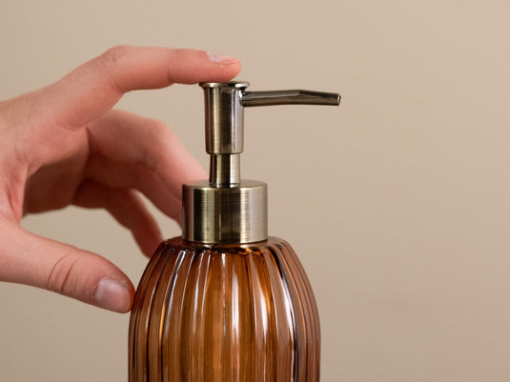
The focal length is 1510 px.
Measured in 3D, the distance from the brown glass soap dispenser @ (x=224, y=352) to the pump nozzle @ (x=225, y=183) is 7 cm.
